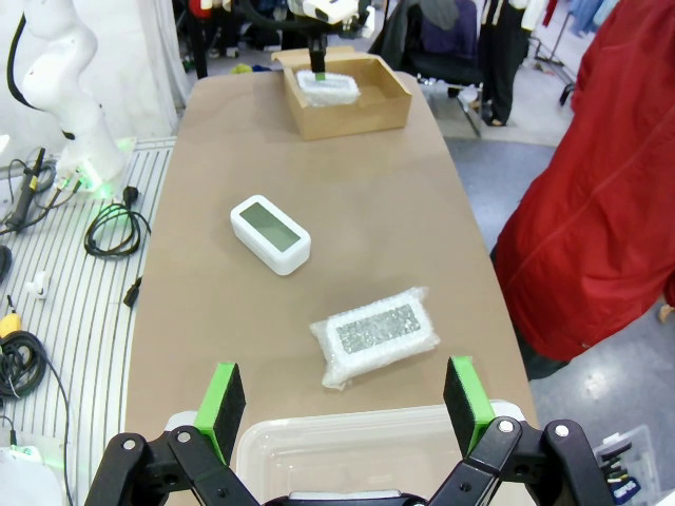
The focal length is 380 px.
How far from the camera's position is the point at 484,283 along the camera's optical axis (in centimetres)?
61.6

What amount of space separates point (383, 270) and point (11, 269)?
2.941ft

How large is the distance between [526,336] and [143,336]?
731 mm

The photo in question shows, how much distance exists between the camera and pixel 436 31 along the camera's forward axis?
2.04 meters

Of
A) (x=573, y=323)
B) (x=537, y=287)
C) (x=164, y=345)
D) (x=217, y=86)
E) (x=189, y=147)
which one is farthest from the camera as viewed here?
(x=217, y=86)

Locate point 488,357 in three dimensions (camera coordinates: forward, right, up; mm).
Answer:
(541, 230, -147)

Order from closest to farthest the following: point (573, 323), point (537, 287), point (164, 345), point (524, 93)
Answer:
point (164, 345) < point (573, 323) < point (537, 287) < point (524, 93)

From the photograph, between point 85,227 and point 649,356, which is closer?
point 85,227

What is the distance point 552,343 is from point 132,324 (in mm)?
830

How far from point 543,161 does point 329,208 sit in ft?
7.14

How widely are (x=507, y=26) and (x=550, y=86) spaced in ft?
4.62

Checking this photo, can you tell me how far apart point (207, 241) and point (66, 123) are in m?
0.48

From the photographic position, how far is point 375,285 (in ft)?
1.98

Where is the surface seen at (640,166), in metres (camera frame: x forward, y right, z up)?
(0.404, 0.423, 0.133)

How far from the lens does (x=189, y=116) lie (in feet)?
2.69

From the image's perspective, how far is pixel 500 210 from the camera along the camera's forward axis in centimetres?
195.2

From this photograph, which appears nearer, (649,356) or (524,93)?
(649,356)

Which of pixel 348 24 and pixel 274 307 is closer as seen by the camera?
pixel 274 307

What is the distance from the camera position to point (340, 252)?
63.2cm

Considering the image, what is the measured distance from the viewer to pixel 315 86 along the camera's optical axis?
0.79 m

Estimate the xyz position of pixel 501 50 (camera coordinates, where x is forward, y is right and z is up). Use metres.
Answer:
(2.014, 1.034, 1.337)

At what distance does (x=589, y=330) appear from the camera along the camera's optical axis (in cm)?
58.2

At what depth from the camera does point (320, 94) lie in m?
0.79
